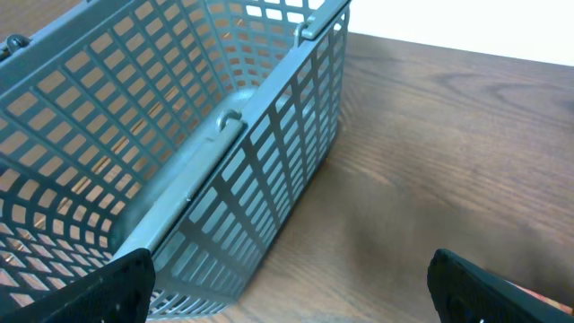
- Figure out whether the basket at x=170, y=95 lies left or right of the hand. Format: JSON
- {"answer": "left"}
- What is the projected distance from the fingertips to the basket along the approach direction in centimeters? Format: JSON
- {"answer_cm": 38.1}
